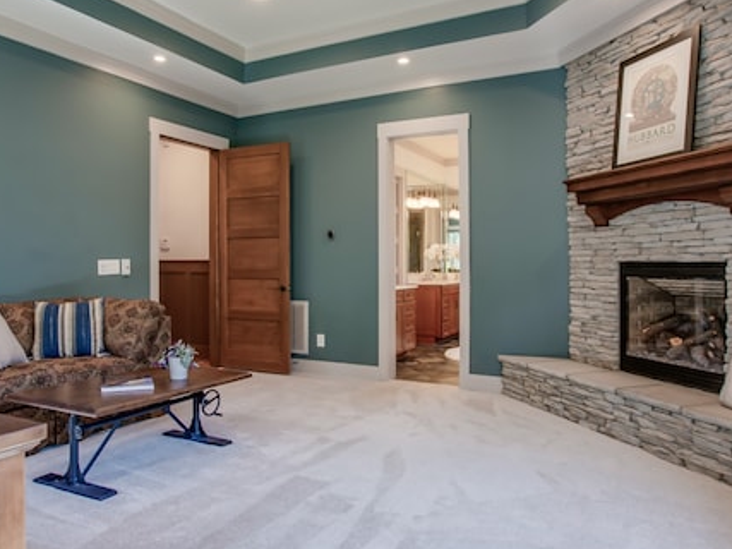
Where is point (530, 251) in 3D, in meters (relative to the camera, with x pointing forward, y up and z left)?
(4.58, 0.19, -1.36)

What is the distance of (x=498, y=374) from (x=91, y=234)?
3.52 m

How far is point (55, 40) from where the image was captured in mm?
4028

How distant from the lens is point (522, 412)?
13.4 feet

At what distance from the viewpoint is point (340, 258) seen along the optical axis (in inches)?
213

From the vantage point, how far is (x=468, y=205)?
4.78 metres

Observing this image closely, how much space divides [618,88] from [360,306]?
9.25 feet

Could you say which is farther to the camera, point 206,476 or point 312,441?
point 312,441

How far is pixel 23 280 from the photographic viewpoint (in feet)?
12.8

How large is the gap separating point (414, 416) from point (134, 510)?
2044mm

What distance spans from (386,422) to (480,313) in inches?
57.1

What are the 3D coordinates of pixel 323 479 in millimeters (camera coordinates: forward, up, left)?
(2797, -1028, 216)

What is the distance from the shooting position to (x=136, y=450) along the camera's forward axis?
3275mm

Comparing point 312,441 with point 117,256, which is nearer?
point 312,441

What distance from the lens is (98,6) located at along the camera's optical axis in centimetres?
373

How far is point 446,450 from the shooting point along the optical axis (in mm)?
3264

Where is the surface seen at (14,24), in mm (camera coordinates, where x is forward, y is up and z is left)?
(3758, 1726, 2430)

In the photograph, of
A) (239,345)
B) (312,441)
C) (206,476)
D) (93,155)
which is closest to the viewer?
(206,476)

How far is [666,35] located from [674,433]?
247 centimetres

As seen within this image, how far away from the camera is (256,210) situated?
5490mm

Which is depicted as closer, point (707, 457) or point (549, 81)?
point (707, 457)

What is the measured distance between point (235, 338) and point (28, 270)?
6.92 ft

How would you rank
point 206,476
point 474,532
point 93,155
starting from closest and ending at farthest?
point 474,532
point 206,476
point 93,155
